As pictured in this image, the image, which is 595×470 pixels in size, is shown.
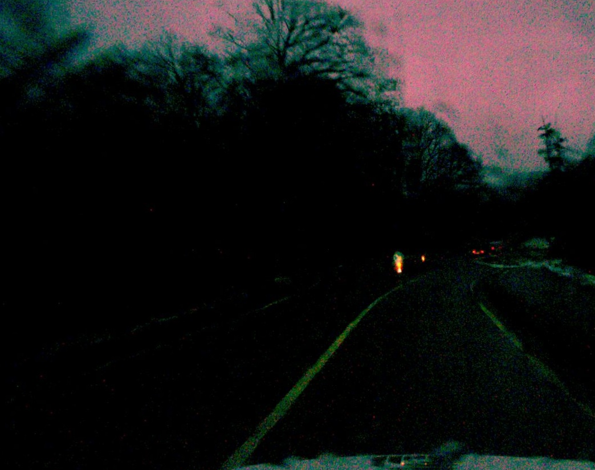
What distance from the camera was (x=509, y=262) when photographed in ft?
155

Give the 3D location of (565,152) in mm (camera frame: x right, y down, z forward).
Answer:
(29451, -8738, 54187)

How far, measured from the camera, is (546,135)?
53802mm

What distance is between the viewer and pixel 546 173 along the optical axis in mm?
54775

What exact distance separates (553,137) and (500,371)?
55.1 m

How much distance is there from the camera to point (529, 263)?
41917mm

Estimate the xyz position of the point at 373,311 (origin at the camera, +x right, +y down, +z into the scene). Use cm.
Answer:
(222, 191, 1374)

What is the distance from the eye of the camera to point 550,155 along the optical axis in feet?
179

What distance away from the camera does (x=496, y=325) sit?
10.4 m

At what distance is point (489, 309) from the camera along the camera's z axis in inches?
498

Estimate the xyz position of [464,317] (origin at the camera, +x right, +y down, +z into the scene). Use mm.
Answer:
(3765, 1732, 11235)

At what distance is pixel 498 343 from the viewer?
314 inches

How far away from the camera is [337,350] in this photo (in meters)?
8.55
